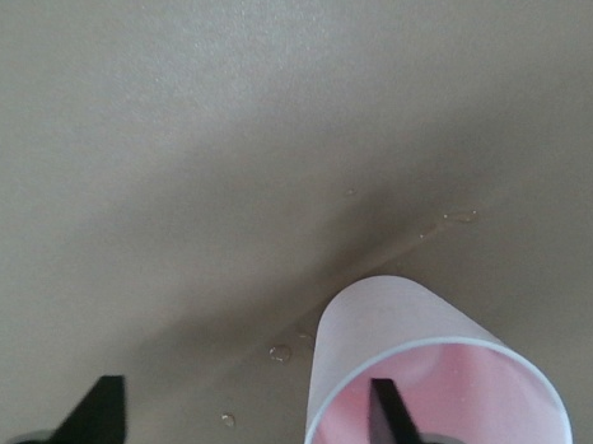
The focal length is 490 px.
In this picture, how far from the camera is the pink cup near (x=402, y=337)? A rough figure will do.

About 13 cm.

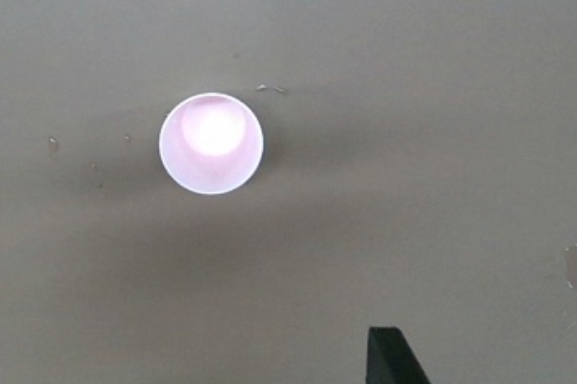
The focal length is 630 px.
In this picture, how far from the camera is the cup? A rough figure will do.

About 54 cm.

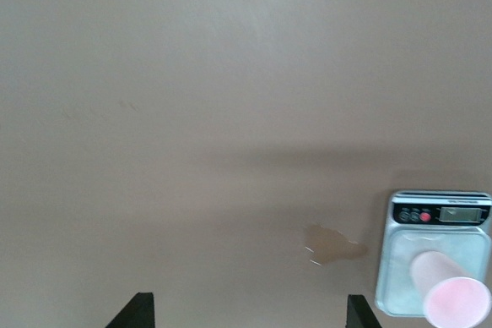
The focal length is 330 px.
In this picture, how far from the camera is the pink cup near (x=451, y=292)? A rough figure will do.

About 39 cm.

